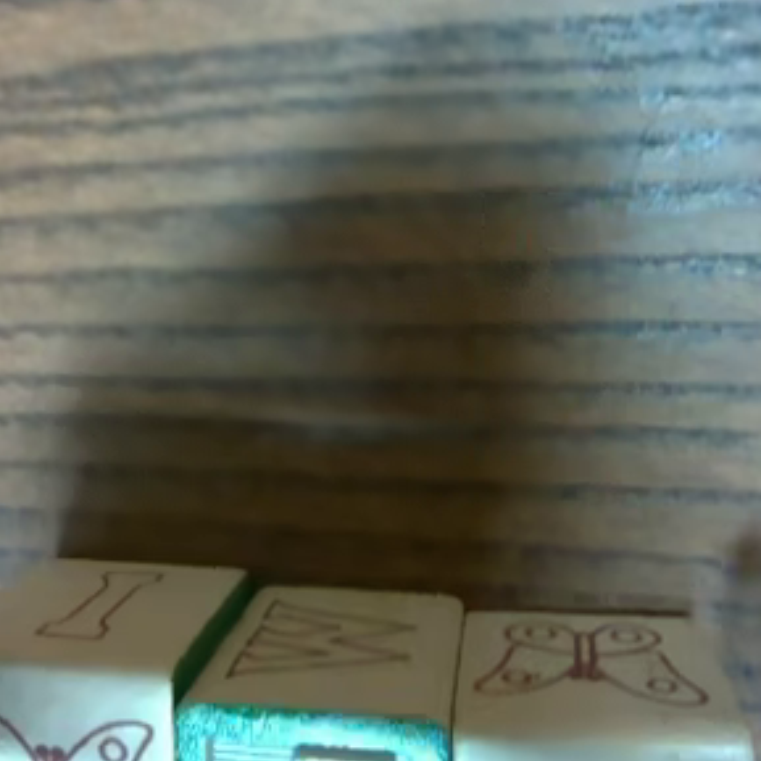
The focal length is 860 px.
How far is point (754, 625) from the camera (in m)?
0.112
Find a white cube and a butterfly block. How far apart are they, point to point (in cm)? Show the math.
White cube: at (317, 707), depth ≈ 8.6 cm
Butterfly block: at (591, 693), depth ≈ 8.8 cm
Difference in the image plane ≈ 2.8 cm
Depth difference = 8.8 − 8.6 = 0.2 cm
Distance = √(difference in the image plane² + depth difference²) = √(2.8² + 0.2²) = 2.8 cm
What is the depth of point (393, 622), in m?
0.105
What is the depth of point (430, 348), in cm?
11.5
